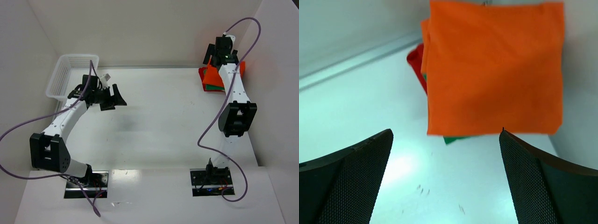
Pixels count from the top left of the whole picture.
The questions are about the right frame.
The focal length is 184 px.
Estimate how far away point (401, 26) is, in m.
0.394
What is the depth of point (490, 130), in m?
0.297
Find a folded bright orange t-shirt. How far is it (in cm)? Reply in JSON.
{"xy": [493, 70], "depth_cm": 27.4}
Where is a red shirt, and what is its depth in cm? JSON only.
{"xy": [416, 58], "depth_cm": 37.9}
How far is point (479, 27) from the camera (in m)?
0.273
